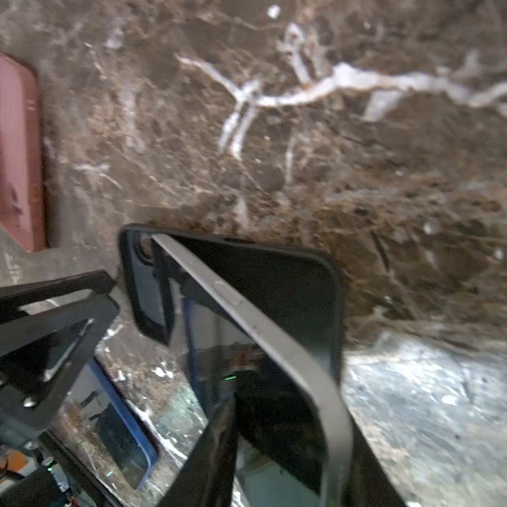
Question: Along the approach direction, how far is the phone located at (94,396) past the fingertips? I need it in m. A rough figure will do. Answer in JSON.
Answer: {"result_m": 0.13}

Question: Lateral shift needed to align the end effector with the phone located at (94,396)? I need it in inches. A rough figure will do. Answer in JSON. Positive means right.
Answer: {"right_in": -7}

